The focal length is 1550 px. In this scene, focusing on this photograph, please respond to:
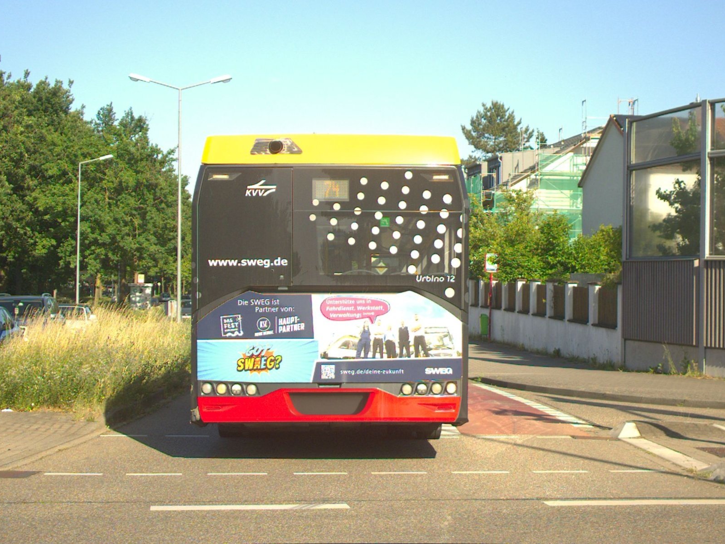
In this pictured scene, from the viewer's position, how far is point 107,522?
1097 centimetres

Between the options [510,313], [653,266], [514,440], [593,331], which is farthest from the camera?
[510,313]

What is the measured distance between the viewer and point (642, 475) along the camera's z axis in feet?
46.9

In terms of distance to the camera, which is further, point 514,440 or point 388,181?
point 514,440

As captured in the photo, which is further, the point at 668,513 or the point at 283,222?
the point at 283,222

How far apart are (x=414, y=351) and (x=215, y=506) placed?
2712 mm

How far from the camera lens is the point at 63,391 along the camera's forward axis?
19.5 meters

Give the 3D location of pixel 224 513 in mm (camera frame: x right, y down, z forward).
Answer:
(-1019, 1777, 11529)

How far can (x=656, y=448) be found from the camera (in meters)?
17.5

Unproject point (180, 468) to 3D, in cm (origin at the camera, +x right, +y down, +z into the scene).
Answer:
(-173, 185, 1473)

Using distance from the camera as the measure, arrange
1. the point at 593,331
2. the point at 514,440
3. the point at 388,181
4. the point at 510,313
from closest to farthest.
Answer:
the point at 388,181 → the point at 514,440 → the point at 593,331 → the point at 510,313

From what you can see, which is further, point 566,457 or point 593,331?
point 593,331

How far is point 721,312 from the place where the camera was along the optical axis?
99.9 feet

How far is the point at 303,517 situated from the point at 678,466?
537 cm

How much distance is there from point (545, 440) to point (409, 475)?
425cm

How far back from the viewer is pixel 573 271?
1759 inches

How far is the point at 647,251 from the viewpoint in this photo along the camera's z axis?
3432 cm

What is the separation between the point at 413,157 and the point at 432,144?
203 millimetres

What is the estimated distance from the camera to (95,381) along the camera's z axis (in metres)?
19.2

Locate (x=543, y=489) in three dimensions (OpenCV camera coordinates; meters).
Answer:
(1.52, 1.81, 13.04)

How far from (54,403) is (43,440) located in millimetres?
2104

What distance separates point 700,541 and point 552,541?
95cm

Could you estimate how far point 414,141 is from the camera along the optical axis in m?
13.9
